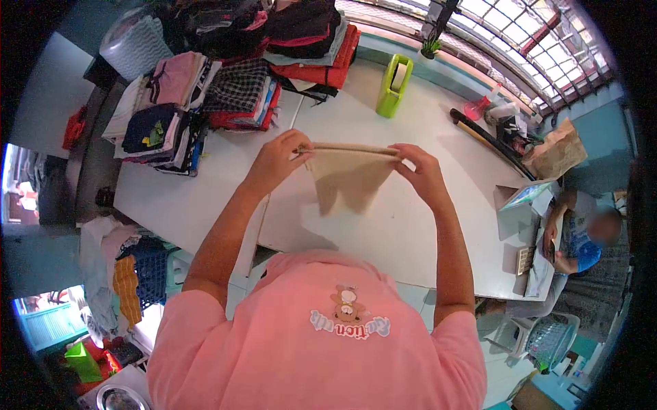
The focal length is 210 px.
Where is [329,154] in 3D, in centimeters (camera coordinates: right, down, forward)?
(1.2, -9.1, 35.8)

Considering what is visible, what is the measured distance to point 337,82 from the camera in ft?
1.56

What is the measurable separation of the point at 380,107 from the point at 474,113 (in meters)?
0.38

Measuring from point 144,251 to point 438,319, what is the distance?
1.01 metres

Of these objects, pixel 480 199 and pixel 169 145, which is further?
pixel 480 199

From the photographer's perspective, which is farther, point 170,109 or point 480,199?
point 480,199

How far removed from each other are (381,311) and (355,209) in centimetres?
31.4

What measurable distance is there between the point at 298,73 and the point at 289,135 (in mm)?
284

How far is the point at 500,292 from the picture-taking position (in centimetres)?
51.9

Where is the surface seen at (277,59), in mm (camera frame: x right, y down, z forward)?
(-113, -375, 426)

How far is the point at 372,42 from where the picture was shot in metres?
0.57

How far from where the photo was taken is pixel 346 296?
267mm

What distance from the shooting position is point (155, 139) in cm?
35.5

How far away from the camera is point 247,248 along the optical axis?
567mm

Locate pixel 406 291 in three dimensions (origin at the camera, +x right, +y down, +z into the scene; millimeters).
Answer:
(353, 355, 777)

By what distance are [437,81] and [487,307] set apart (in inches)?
47.06

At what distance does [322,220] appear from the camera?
56.2 cm

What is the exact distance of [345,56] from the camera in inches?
18.07

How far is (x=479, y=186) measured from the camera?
0.55 metres

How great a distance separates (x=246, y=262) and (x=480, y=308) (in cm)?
125.8
